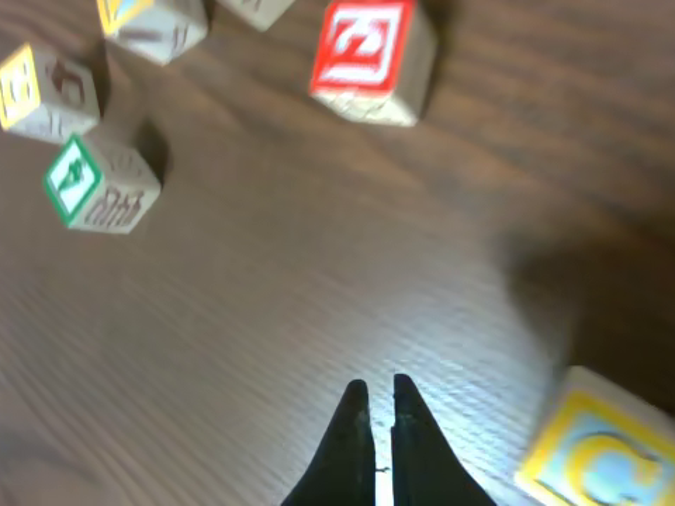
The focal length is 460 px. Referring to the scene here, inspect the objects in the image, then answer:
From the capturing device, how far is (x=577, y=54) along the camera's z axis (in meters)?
0.137

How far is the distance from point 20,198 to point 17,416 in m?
0.120

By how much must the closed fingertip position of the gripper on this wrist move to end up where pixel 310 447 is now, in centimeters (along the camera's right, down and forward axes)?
(-1.6, 3.9, 7.9)

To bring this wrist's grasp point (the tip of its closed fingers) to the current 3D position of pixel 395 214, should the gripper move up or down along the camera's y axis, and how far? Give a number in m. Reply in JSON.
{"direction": "up", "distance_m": 0.048}

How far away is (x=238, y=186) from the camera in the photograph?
0.196 meters

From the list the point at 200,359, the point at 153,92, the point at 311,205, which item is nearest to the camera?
the point at 311,205

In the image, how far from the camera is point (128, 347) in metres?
0.221

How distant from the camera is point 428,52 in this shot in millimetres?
150

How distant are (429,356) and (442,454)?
0.093 meters

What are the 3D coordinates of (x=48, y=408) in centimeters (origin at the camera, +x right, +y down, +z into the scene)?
(-14.9, 8.1, 24.6)

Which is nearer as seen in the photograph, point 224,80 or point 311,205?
point 311,205

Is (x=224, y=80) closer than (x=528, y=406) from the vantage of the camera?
No

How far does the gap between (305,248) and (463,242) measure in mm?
61

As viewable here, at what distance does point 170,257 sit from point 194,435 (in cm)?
7.8

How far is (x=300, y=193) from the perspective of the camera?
181 mm

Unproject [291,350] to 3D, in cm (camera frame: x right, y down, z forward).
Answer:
(-1.7, 3.8, 18.0)

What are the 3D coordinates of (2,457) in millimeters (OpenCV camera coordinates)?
(-183, 112, 262)

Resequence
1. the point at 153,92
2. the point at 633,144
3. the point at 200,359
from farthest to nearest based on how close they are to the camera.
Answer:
the point at 153,92, the point at 200,359, the point at 633,144

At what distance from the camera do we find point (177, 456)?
8.05 inches

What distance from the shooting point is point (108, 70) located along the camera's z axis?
0.238 meters

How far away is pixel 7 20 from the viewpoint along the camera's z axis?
0.281 metres

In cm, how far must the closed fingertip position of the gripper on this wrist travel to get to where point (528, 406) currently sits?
7.1

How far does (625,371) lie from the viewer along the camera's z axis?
0.127 metres

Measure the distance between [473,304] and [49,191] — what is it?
18.2 centimetres

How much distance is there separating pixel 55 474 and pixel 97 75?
8.09 inches

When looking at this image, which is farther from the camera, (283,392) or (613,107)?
(283,392)

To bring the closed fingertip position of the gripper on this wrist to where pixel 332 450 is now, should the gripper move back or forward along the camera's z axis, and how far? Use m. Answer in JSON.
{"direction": "back", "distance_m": 0.027}
